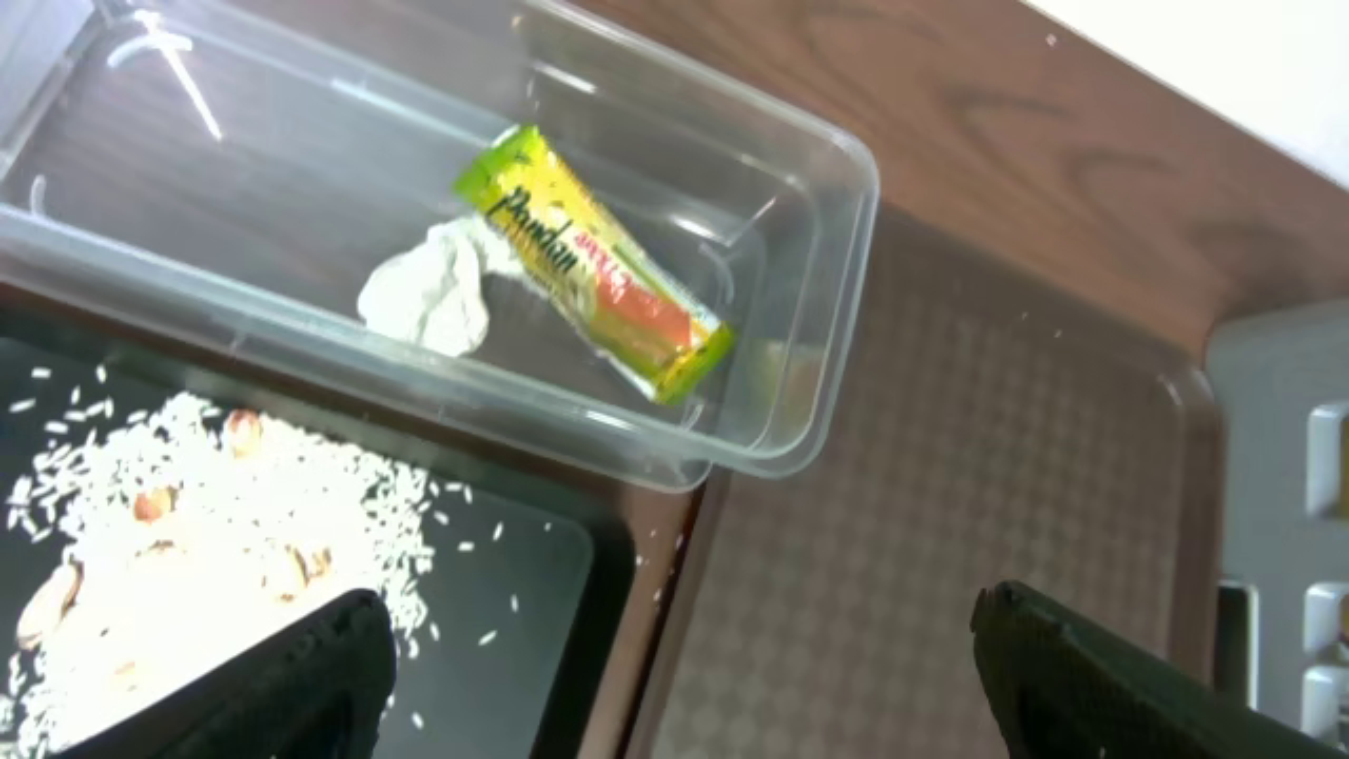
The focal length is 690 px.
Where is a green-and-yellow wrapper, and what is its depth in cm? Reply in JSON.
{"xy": [635, 313], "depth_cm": 31.2}
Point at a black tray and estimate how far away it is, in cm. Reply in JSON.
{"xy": [502, 694], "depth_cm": 28.0}
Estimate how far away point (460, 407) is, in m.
0.289
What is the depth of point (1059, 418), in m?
0.390
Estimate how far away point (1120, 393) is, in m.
0.406
